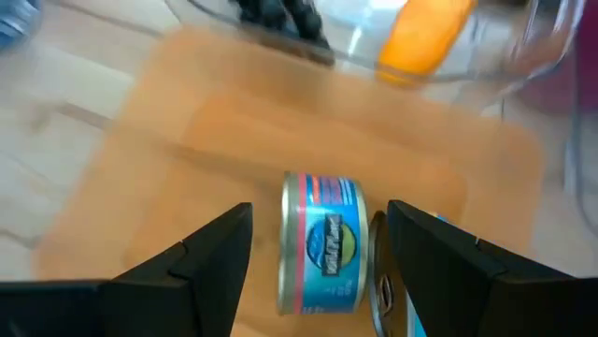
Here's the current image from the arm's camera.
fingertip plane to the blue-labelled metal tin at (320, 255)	0.028 metres
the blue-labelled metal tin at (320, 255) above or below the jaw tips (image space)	below
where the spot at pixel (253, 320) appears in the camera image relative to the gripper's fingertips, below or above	below
